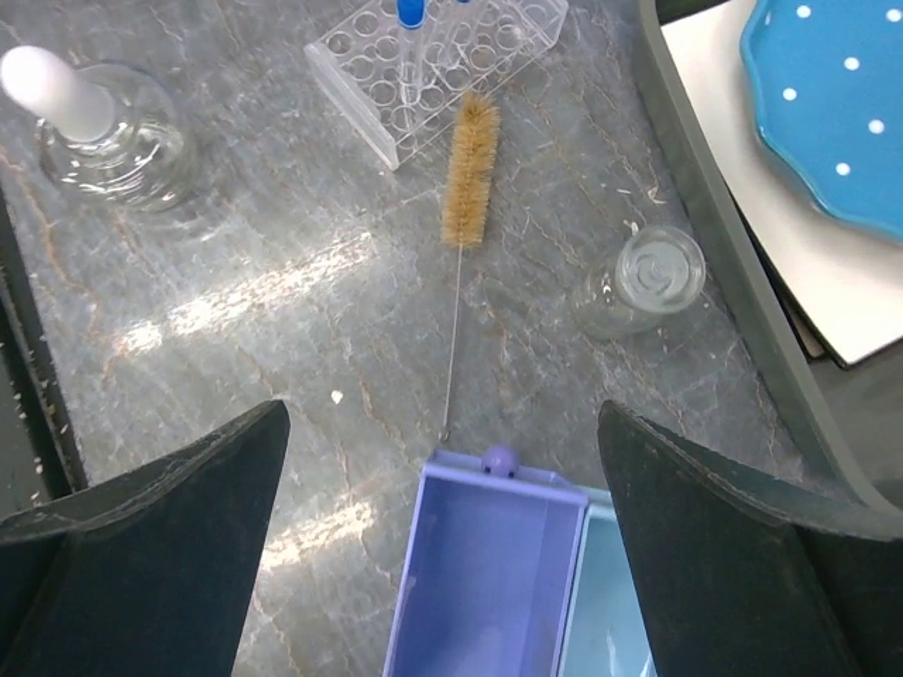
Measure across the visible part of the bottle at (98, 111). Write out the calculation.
Real size ≈ 7.0 cm
Endpoints: (81, 194), (109, 63)
Apparent size = √((109 − 81)² + (194 − 63)²) = 134 px
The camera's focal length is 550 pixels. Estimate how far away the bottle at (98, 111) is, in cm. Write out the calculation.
Distance from the camera = focal length × real size / apparent size = 550 × 7.0 / 134 = 28.7 cm
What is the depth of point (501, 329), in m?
0.324
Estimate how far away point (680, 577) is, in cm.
9.9
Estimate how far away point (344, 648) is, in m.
0.305
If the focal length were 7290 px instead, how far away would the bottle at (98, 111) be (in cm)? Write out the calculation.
Distance from the camera = focal length × real size / apparent size = 7290 × 7.0 / 134 = 380.8 cm
